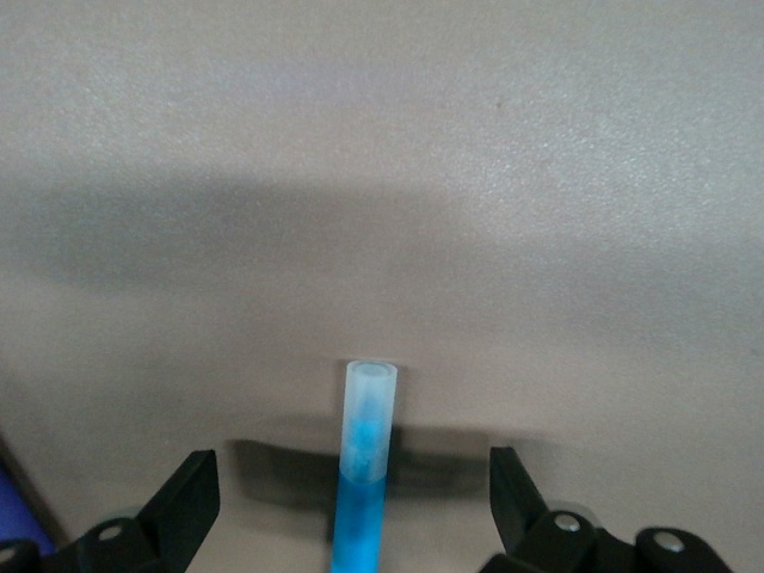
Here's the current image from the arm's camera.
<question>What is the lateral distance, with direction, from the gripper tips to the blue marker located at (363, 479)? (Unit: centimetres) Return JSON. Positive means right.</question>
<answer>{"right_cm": 0.4}</answer>
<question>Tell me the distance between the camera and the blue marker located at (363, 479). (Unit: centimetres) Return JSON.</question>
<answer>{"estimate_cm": 13.7}</answer>
